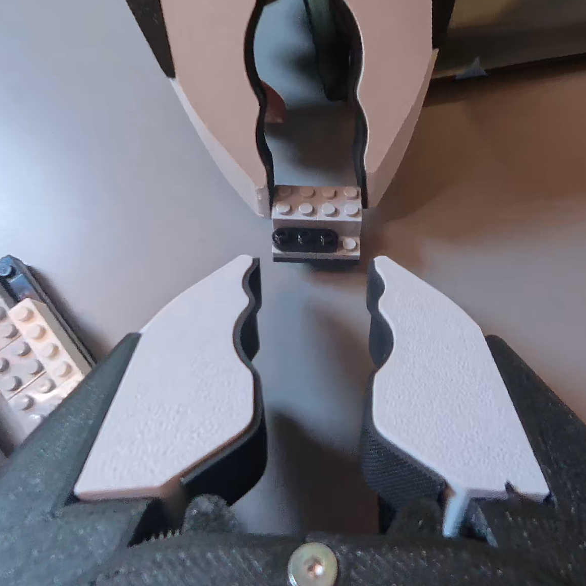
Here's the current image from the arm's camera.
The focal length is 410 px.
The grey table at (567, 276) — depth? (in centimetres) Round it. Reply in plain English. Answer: The grey table at (567, 276) is at a depth of 16 cm.
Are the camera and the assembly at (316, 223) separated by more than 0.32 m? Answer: no
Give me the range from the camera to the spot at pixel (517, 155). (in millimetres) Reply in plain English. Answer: Relative to the camera, the spot at pixel (517, 155) sits at a depth of 175 mm.
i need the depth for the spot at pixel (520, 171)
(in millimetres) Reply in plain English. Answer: The distance between the lens and the spot at pixel (520, 171) is 173 mm.
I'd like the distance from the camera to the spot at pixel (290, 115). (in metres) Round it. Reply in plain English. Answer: In camera coordinates, the spot at pixel (290, 115) has a depth of 0.18 m.
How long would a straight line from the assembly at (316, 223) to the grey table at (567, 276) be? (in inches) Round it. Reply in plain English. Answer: A string stretched from the assembly at (316, 223) to the grey table at (567, 276) would measure 4 in.
